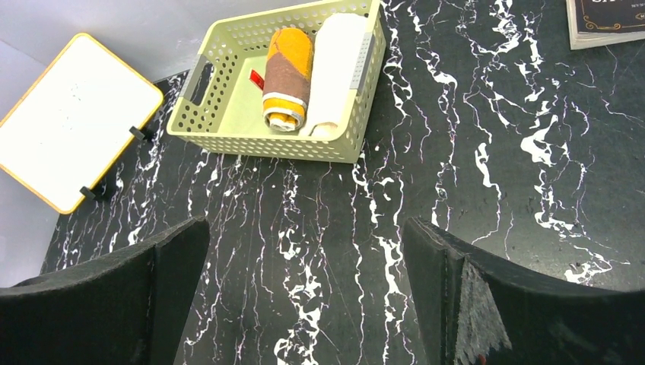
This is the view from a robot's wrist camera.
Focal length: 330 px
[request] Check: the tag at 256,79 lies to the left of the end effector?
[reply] Yep.
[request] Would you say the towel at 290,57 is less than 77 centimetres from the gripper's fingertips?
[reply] Yep.
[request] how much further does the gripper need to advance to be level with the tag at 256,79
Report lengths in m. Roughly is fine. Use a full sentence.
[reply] Along where the gripper points, the separation between its tips and the tag at 256,79 is 0.33 metres.
